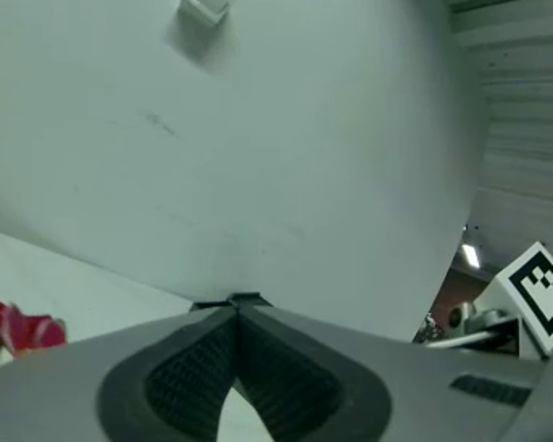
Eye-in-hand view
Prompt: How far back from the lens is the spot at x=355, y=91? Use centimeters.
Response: 67.1 cm

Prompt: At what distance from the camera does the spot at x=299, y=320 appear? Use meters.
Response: 0.104 m

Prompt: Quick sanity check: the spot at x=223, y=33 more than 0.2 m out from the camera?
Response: yes

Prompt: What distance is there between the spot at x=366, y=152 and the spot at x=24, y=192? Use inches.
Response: 35.2 in

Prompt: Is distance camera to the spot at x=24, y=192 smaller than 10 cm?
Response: no

